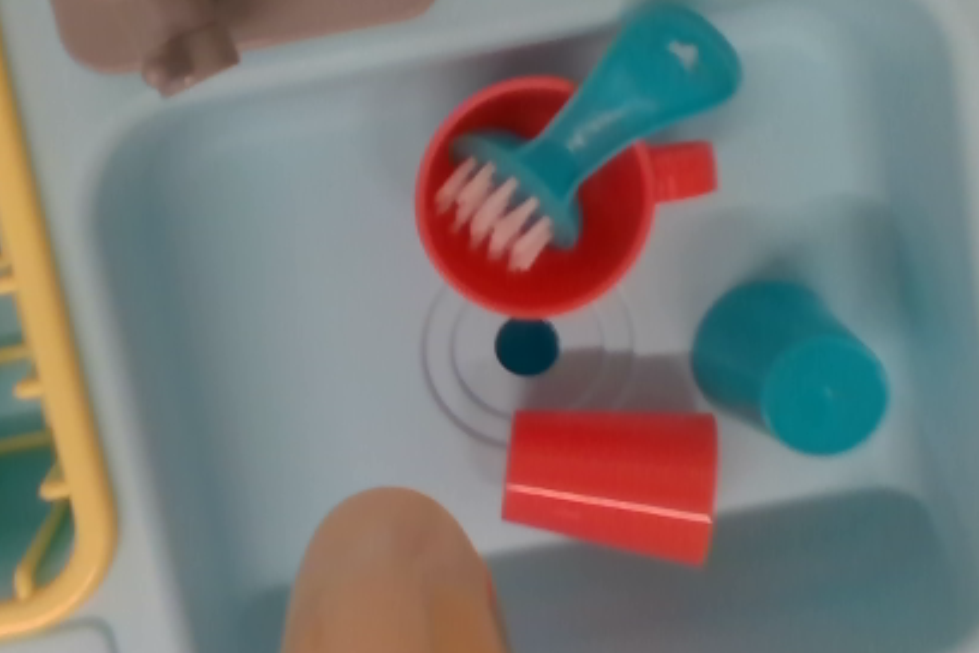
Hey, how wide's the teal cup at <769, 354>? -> 3.2 centimeters
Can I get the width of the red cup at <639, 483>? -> 3.4 centimeters
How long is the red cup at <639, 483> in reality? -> 5.4 centimeters
